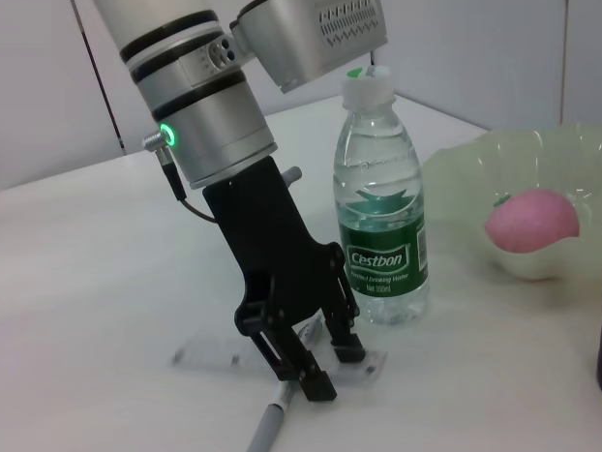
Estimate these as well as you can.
- Say how far the pen at pixel x=270, y=429 is from the point at pixel x=512, y=161. A rough figure will do. Use a full sentence.
- Between the pen at pixel x=270, y=429 and the point at pixel x=512, y=161, the distance is 34 cm.
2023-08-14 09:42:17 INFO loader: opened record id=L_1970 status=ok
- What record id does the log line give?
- The record id is L_1970.
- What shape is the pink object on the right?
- It is rounded, roughly like an egg.
- Looking at this photo, what's the depth of the pen at pixel x=270, y=429? A rough figure will do. Tell me briefly.
- The pen at pixel x=270, y=429 sits 35 cm from the camera.
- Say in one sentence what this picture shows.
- It shows a robot arm with a black gripper over a white table, near a bottle and a pale bowl.
- Does point x=212, y=228 appear closer to the camera than point x=523, y=428 in this picture?
- no
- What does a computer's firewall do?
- Blocks unwanted network traffic
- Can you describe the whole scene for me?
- A silver robot arm with a black gripper reaches down to a white table, where a grey pen-like stick lies by its fingers. A clear bottle with a green label stands next to it. On the right is a pale green bowl with a pink object in it.
- Distance of point x=342, y=236 relative to point x=212, y=228? A rough figure will do. Use a full sentence.
- The direct distance between point x=212, y=228 and point x=342, y=236 works out to 23 cm.
